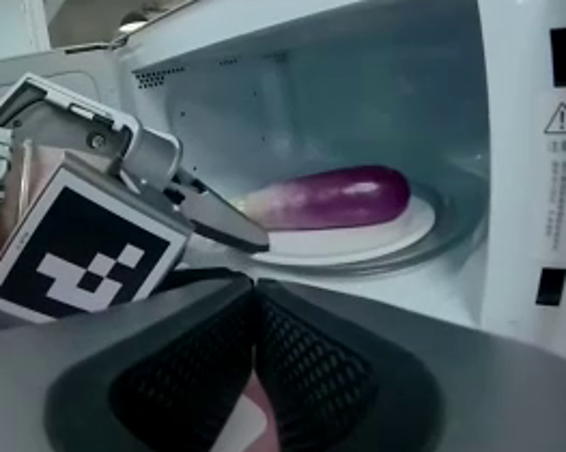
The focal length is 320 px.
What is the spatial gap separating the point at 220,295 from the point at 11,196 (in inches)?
3.35

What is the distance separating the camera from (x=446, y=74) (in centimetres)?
32.4

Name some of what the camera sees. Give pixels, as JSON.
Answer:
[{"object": "white plate", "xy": [412, 229]}]

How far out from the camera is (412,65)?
341 mm

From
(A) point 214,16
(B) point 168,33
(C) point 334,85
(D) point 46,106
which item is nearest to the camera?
(D) point 46,106

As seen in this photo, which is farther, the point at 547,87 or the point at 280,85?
the point at 280,85

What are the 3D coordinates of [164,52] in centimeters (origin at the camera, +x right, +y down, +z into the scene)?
(-9.3, -13.1, 21.4)

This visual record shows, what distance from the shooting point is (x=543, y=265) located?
0.425ft

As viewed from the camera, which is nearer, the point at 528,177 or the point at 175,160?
the point at 528,177

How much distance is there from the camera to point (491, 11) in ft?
0.307

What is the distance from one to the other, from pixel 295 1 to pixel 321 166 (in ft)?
1.111

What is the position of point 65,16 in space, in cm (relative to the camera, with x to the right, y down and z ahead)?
(-318.1, -283.7, 336.3)

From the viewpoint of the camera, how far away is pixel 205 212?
0.196 m

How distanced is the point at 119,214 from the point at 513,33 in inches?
6.14

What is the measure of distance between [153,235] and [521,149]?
0.476 ft

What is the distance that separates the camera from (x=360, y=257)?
240mm

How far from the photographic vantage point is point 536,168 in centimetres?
11.4

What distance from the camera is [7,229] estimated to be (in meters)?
0.096
